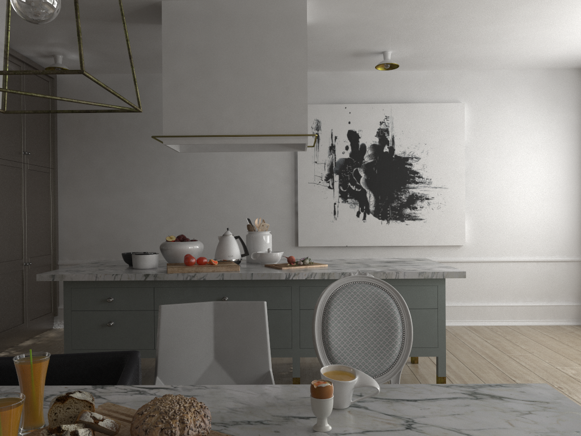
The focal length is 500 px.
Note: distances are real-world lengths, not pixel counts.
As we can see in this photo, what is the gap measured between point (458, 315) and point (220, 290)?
2725mm

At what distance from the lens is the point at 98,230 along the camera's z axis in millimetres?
4728

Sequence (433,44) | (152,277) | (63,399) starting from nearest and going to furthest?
(63,399) < (152,277) < (433,44)

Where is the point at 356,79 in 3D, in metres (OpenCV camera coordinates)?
(0.62, -1.29, 4.70)

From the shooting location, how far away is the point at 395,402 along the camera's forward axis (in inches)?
48.2

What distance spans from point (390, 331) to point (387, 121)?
3203 millimetres

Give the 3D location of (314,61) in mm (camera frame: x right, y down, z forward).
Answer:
(205, -1363, 4370)

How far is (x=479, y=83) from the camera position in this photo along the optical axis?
4.68m

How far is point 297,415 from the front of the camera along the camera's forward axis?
3.76 feet

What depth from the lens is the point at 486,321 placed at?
15.3 feet

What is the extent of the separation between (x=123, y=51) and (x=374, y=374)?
3.41 meters

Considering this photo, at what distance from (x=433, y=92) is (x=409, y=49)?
29.3 inches

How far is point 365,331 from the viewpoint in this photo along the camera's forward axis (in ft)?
5.86

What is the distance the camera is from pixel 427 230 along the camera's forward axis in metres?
4.66

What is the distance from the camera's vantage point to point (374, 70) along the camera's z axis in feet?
15.3

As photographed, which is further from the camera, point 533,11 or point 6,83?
point 533,11

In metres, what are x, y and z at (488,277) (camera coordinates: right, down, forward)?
(1.85, 0.56, 4.69)

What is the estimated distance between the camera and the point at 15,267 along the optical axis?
4035 millimetres

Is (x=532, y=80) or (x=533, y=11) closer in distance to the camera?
(x=533, y=11)

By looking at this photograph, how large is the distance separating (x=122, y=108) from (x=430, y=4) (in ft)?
8.95

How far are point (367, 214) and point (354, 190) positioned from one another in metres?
0.25

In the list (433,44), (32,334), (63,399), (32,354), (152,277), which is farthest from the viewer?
(32,334)

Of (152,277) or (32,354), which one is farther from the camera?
(152,277)
